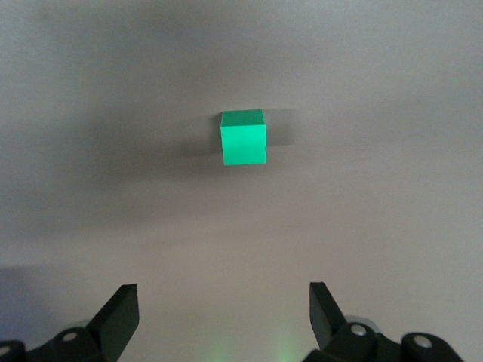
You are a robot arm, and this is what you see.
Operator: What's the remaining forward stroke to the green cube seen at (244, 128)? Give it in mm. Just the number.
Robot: 74
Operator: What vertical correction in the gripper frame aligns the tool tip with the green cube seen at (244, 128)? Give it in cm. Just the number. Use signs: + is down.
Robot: -9.3
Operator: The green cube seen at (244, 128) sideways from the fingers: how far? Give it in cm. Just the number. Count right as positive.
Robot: 1.2
